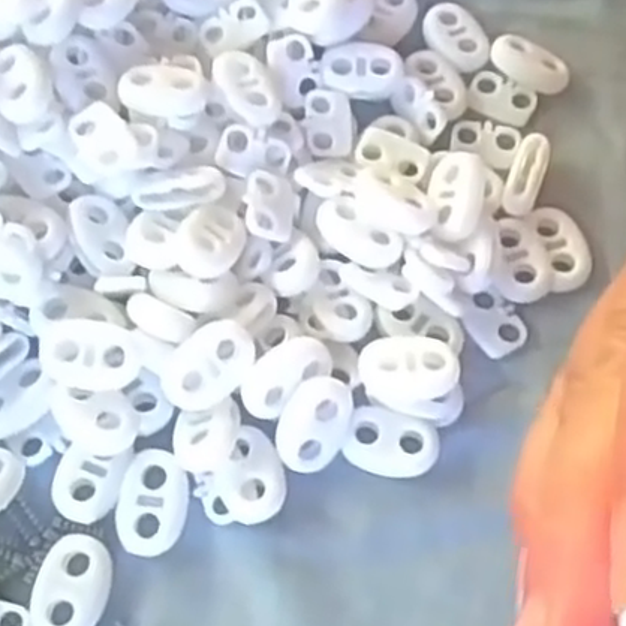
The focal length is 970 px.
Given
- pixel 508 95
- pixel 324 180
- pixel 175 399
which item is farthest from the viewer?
pixel 508 95

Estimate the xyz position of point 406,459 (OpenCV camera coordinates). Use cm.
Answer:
(2.1, 3.2, 21.9)

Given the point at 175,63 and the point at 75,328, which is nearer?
the point at 75,328

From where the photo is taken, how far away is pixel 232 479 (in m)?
0.213

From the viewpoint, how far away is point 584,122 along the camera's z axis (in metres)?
0.258

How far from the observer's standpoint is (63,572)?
20.6cm

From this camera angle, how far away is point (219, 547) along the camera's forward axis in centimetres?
21.2

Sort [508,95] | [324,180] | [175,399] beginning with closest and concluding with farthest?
[175,399] → [324,180] → [508,95]

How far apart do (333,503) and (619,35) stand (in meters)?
0.154

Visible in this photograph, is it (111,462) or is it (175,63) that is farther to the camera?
(175,63)

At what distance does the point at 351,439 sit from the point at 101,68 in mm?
109

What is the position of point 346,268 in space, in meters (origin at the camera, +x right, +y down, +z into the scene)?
(0.008, -0.011, 0.231)

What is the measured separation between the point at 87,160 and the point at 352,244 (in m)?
0.066

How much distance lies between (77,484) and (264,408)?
1.74 inches

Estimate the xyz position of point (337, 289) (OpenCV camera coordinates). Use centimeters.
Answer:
(0.6, -0.6, 23.2)

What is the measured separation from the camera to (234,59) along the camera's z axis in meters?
0.240

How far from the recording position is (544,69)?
25.7 centimetres

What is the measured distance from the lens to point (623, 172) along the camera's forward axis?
254 mm

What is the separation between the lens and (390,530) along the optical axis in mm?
216

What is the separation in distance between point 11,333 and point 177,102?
6.8 centimetres

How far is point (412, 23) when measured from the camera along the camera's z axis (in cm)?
26.7

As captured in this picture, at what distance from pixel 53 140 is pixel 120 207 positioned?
0.023m

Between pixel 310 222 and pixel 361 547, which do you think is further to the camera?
pixel 310 222
